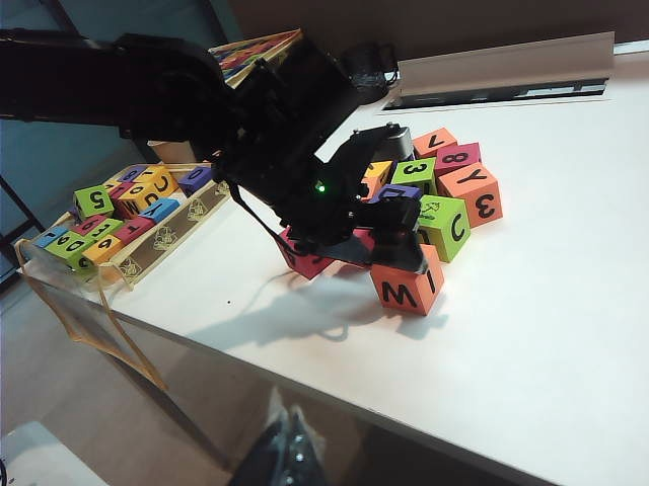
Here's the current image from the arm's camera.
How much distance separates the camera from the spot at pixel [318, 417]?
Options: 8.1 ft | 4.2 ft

4.2 ft

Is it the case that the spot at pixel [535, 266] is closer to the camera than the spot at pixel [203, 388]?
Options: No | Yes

Yes

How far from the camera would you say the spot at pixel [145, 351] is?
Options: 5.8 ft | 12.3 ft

5.8 ft

